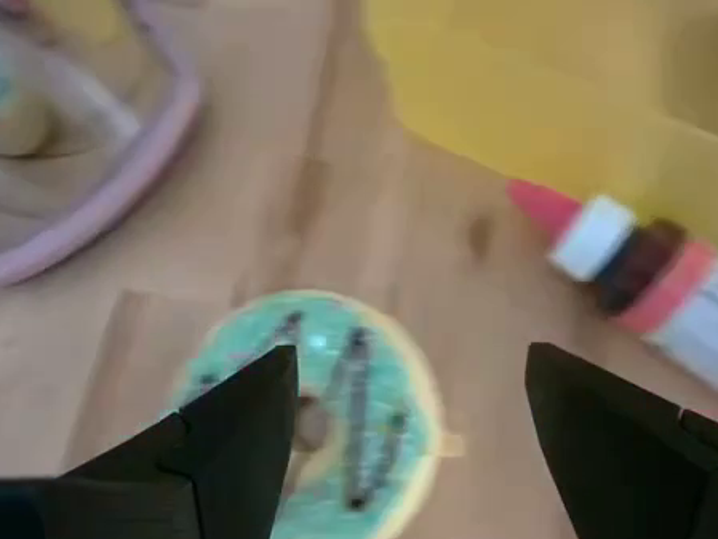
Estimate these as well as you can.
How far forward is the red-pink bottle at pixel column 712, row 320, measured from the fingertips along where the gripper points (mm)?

44 millimeters.

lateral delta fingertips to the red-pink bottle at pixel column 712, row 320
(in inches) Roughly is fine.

Right by 4 inches.

